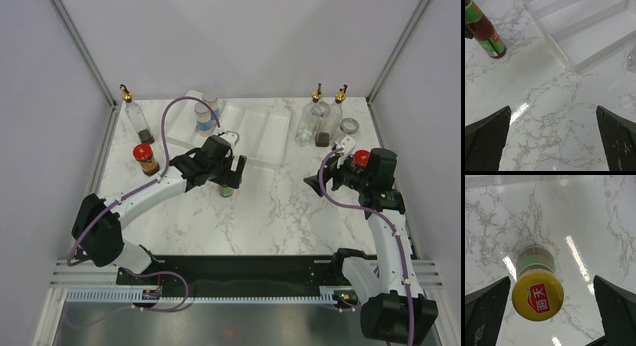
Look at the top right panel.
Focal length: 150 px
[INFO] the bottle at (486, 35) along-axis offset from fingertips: 0.22 m.
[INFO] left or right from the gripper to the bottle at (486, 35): Left.
